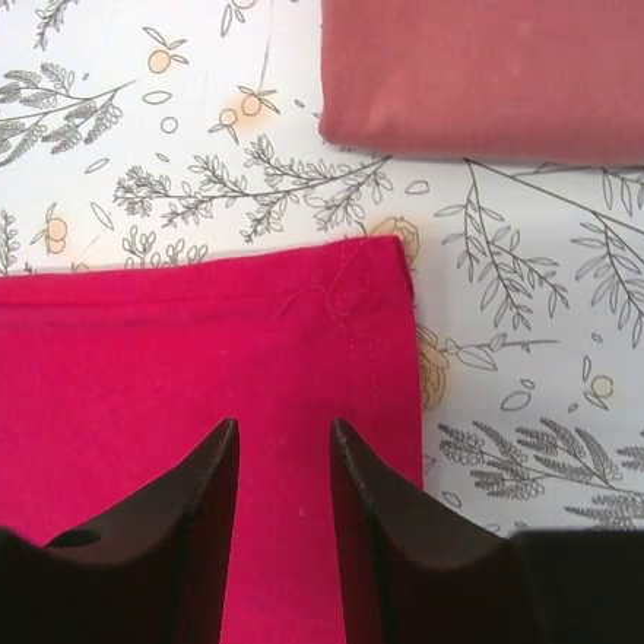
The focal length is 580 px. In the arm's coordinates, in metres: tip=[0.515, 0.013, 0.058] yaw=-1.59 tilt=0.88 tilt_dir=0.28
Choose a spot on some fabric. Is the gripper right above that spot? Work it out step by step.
Fabric: at (587, 81)
Spot straight below the gripper: (327, 409)
Error right in the image ≈ 0.071 m
Error up in the image ≈ 0.086 m
Image right, in the arm's axes = (cos(yaw), sin(yaw)) = (cos(-1.59), sin(-1.59)) = (-0.019, -1.000)
Image up, in the arm's axes = (-sin(yaw), cos(yaw)) = (1.000, -0.019)
Move = error right × image right + error up × image up = 0.071 × (-0.019, -1.000) + 0.086 × (1.000, -0.019) = (0.085, -0.073) m
New position = tip + move = (0.515, 0.013) + (0.085, -0.073) = (0.600, -0.060) m
Distance to move = √(0.085² + (-0.073)²) = 0.112 m
Lined up (within 0.02 m)? 0.112 ≥ 0.02, so no
